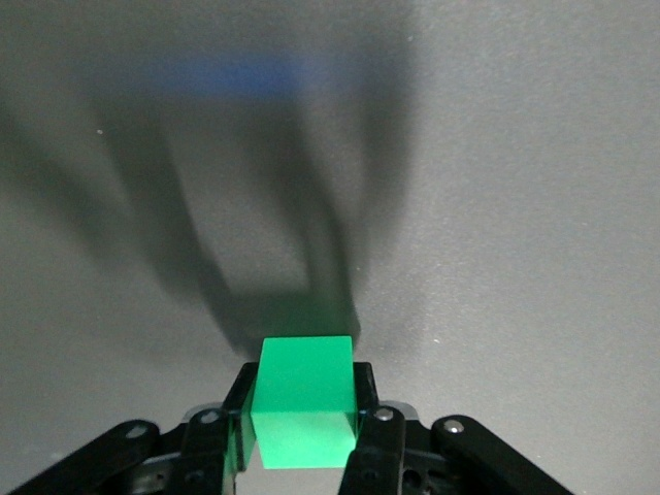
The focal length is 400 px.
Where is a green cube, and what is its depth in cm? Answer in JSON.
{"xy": [303, 406], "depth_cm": 13.0}
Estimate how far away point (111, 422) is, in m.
0.183
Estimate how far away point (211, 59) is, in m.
0.103
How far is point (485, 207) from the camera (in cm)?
12.8
